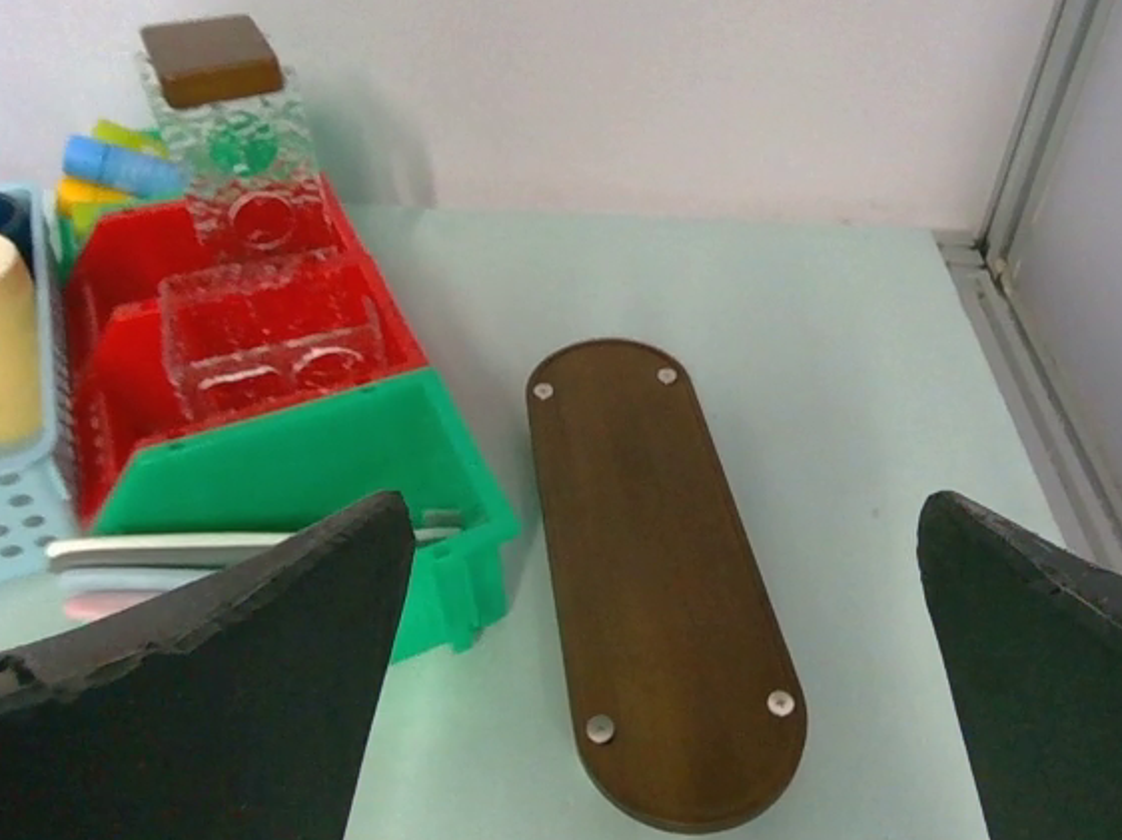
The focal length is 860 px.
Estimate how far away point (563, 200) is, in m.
0.749
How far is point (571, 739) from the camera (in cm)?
38.3
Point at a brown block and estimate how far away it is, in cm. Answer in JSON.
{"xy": [212, 54], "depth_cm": 47.1}
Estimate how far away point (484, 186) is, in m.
0.739
